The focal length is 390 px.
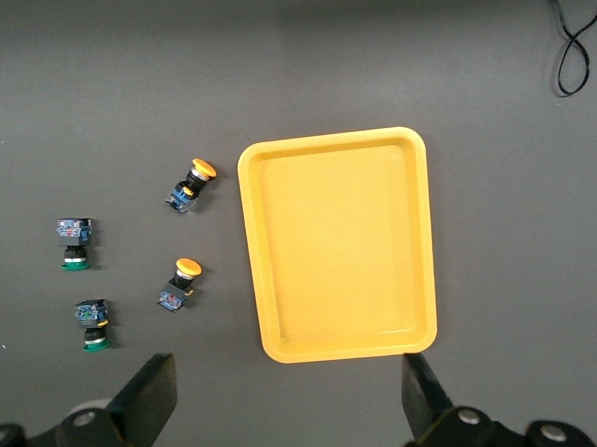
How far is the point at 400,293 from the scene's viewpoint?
0.595 metres

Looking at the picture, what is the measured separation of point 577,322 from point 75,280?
0.800 meters

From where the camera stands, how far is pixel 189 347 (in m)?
0.640

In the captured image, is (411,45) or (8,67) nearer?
(411,45)

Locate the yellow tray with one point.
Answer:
(336, 244)

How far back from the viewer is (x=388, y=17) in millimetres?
541

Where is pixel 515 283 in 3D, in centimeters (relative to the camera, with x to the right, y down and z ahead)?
(33.1, 9.1, 58.1)

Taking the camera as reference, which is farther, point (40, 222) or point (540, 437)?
point (40, 222)

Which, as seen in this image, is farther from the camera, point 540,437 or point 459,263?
point 459,263

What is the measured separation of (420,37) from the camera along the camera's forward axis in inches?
21.33

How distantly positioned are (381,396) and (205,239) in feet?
1.258

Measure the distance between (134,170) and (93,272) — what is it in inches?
7.17

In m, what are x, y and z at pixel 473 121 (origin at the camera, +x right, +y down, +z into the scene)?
(0.251, -0.146, 0.552)

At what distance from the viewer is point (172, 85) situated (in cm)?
57.9

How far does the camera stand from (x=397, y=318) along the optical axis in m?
0.600

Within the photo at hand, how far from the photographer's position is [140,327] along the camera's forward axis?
641 millimetres

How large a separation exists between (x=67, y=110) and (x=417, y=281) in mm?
593

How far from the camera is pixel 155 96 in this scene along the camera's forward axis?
0.583m
